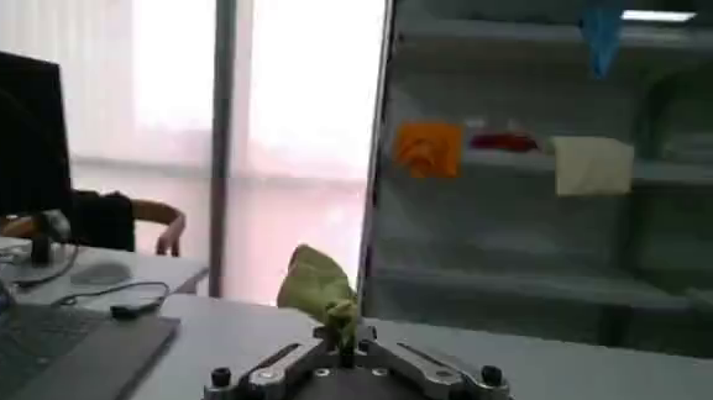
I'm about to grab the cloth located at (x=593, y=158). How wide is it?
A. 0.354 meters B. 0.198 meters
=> B
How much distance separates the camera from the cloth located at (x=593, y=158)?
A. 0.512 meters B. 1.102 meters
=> B
